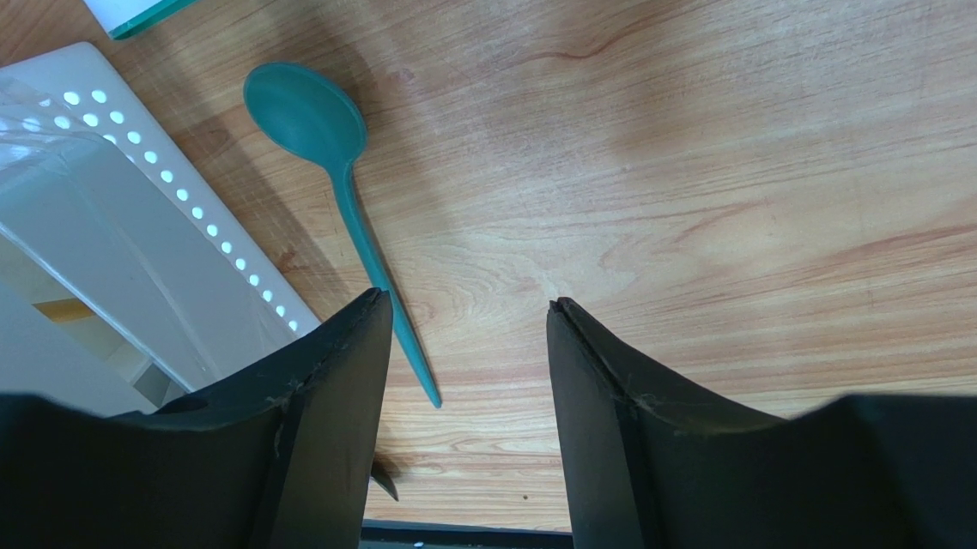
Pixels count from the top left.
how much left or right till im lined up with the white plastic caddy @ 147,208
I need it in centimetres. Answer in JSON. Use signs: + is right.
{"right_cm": -10}

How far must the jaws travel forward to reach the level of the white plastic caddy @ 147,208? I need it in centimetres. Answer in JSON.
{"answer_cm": 4}

